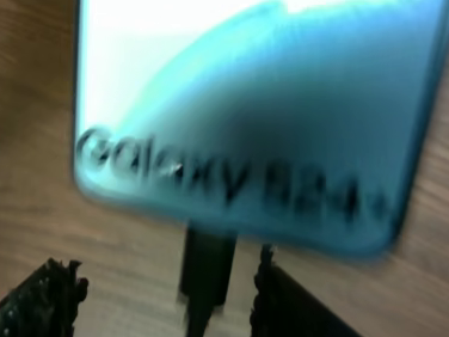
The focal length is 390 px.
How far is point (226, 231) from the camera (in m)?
0.09
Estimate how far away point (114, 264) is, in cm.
31.9
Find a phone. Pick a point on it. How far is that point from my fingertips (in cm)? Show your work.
Where the fingertips would meet: at (168, 284), depth ~ 9.5 cm
Phone: at (264, 35), depth ~ 7.5 cm
Forward = object depth - fingertip depth = 7.5 - 9.5 = -2.0 cm
Right of the fingertips ~ 1.8 cm
Down from the fingertips ~ -5.5 cm
Straight-line distance = sqrt(forward**2 + right**2 + down**2) = sqrt((-2.0)**2 + 1.8**2 + (-5.5)**2) = 6.1 cm
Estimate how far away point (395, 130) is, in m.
0.07
